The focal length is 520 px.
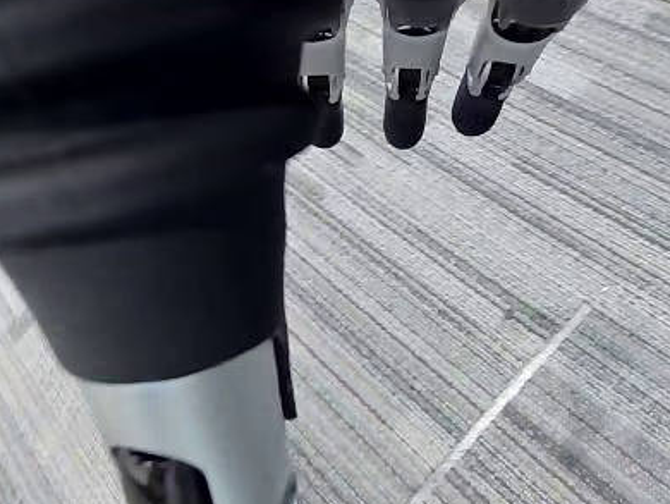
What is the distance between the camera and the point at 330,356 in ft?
1.701

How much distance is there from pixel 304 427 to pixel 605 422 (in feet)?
0.853

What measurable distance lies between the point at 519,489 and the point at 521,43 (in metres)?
0.393

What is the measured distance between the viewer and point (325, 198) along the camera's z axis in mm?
607

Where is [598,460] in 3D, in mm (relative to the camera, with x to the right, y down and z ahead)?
(210, 166, 416)

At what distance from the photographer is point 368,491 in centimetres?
45.4

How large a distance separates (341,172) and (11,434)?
48.7 cm

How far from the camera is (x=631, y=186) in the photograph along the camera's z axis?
508mm

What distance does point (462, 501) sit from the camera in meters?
0.430

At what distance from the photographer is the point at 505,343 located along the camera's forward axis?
47.7 centimetres

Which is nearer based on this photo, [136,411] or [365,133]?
[136,411]

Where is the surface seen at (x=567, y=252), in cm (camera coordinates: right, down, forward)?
(21.9, 0.0, 49.9)

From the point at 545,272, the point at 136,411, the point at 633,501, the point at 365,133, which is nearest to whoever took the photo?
the point at 136,411

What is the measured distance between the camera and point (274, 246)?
0.220ft

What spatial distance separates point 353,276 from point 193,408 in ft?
1.618

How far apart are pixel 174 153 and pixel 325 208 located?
551 millimetres

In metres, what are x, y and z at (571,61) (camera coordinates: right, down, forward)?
(0.261, -0.211, 0.593)

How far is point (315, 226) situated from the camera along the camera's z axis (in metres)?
0.593

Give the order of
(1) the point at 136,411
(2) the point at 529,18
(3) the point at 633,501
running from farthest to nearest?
(3) the point at 633,501, (2) the point at 529,18, (1) the point at 136,411

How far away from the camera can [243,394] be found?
6.2cm

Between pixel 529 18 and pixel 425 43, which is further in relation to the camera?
pixel 425 43

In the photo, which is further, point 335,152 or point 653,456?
point 335,152

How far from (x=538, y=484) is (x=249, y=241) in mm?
442
